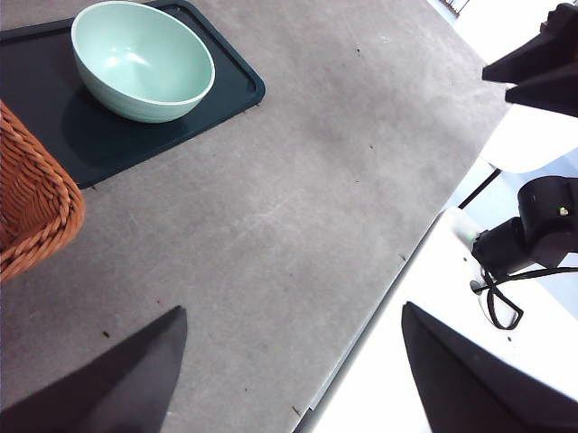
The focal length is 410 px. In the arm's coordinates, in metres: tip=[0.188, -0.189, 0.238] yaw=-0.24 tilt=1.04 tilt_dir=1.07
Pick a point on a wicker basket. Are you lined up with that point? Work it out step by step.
Wicker basket: pixel (41, 198)
Spot straight below the gripper: (169, 428)
Offset right in the image ≈ -0.116 m
Offset up in the image ≈ 0.120 m
Image right, in the arm's axes = (cos(yaw), sin(yaw)) = (cos(-0.24), sin(-0.24)) = (0.971, -0.238)
Image up, in the arm's axes = (-sin(yaw), cos(yaw)) = (0.238, 0.971)
Move = offset right · image right + offset up · image up = -0.116 · (0.971, -0.238) + 0.120 · (0.238, 0.971) = (-0.084, 0.144) m
Target = tip + move = (0.188, -0.189) + (-0.084, 0.144) = (0.104, -0.045) m
Distance to move = √((-0.084)² + 0.144²) = 0.167 m
Lined up (within 0.02 m)? 0.167 ≥ 0.02, so no
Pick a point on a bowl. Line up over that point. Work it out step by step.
Bowl: pixel (143, 63)
Spot straight below the gripper: (169, 428)
Offset right in the image ≈ -0.090 m
Offset up in the image ≈ 0.323 m
Image right, in the arm's axes = (cos(yaw), sin(yaw)) = (cos(-0.24), sin(-0.24)) = (0.971, -0.238)
Image up, in the arm's axes = (-sin(yaw), cos(yaw)) = (0.238, 0.971)
Move = offset right · image right + offset up · image up = -0.090 · (0.971, -0.238) + 0.323 · (0.238, 0.971) = (-0.011, 0.335) m
Target = tip + move = (0.188, -0.189) + (-0.011, 0.335) = (0.177, 0.146) m
Distance to move = √((-0.011)² + 0.335²) = 0.335 m
Lined up before moving (within 0.02 m)? 0.335 ≥ 0.02, so no
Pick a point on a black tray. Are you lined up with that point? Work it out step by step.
Black tray: pixel (91, 140)
Spot straight below the gripper: (169, 428)
Offset right in the image ≈ -0.110 m
Offset up in the image ≈ 0.216 m
Image right, in the arm's axes = (cos(yaw), sin(yaw)) = (cos(-0.24), sin(-0.24)) = (0.971, -0.238)
Image up, in the arm's axes = (-sin(yaw), cos(yaw)) = (0.238, 0.971)
Move = offset right · image right + offset up · image up = -0.110 · (0.971, -0.238) + 0.216 · (0.238, 0.971) = (-0.055, 0.236) m
Target = tip + move = (0.188, -0.189) + (-0.055, 0.236) = (0.133, 0.047) m
Distance to move = √((-0.055)² + 0.236²) = 0.242 m
Lined up (within 0.02 m)? 0.242 ≥ 0.02, so no
